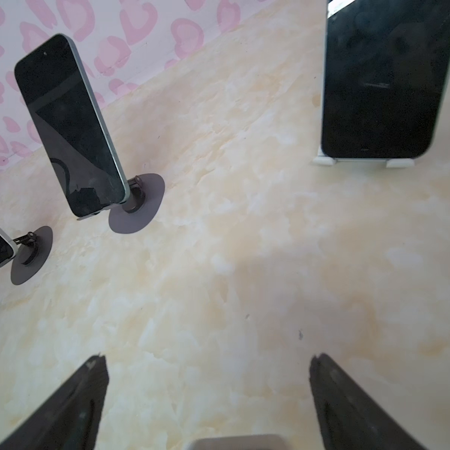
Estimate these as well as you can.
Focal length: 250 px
Tell me the along-axis distance from the gripper's tips to the round-based phone stand at pixel [129, 218]. No need to be exact. 0.22 metres
Could you work out how far sideways the hand must move to line up with the round-based phone stand at pixel [129, 218]? No need to be exact. 0.09 metres left
